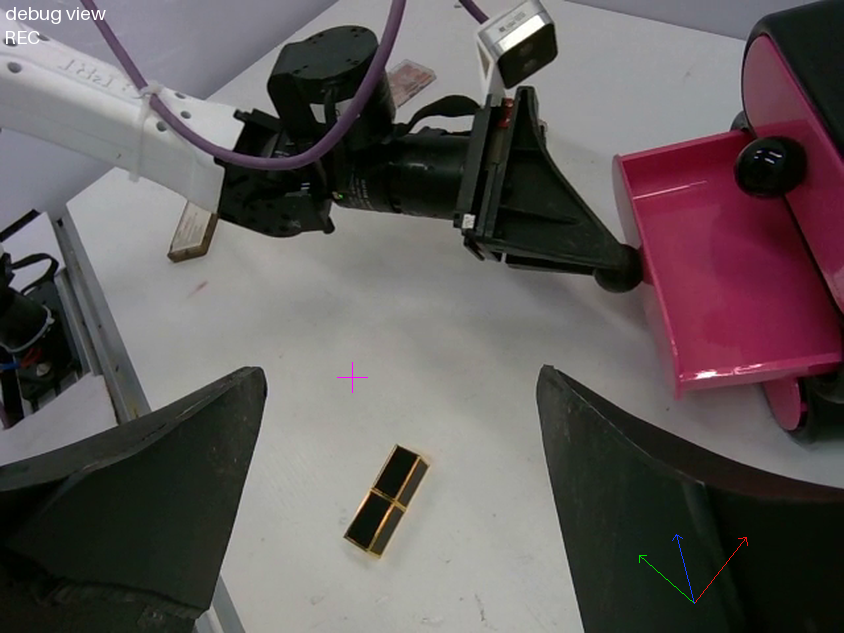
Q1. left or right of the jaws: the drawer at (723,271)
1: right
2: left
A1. 1

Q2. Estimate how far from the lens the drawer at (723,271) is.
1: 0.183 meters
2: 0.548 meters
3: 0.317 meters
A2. 3

